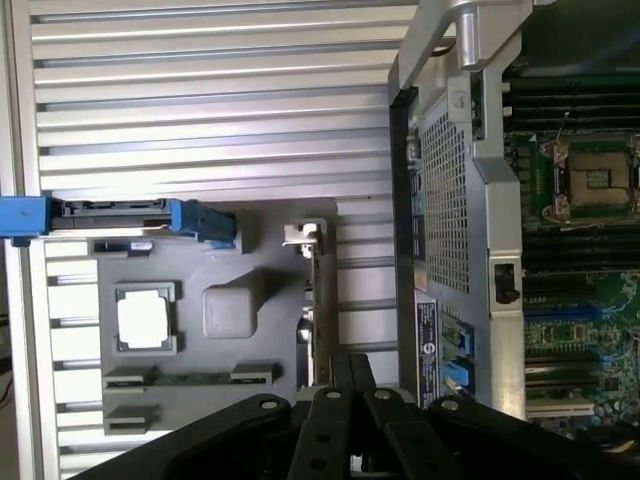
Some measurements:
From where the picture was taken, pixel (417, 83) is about 301 millimetres away.
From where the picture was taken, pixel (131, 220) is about 207 millimetres away.
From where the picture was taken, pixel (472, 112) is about 208 millimetres away.
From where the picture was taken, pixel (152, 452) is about 81 millimetres away.
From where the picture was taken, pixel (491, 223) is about 192 millimetres away.
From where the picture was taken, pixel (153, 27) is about 361 millimetres away.
